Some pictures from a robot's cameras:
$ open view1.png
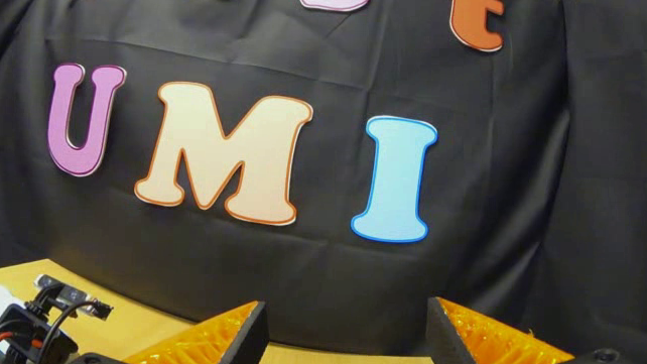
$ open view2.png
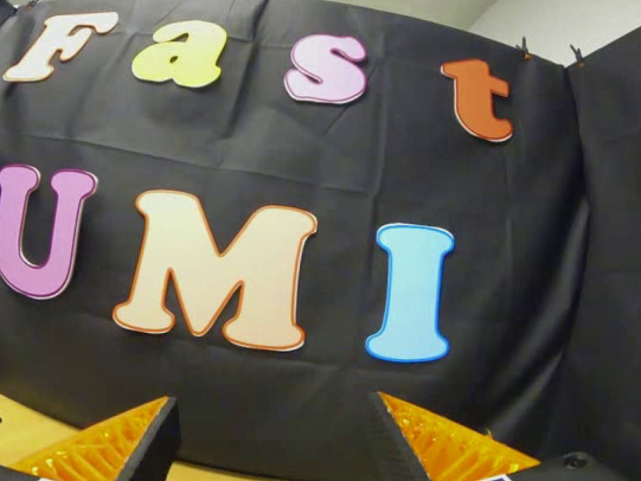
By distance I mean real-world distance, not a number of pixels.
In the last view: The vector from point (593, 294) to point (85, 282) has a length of 1136 mm.
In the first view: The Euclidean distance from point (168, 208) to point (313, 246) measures 328 mm.
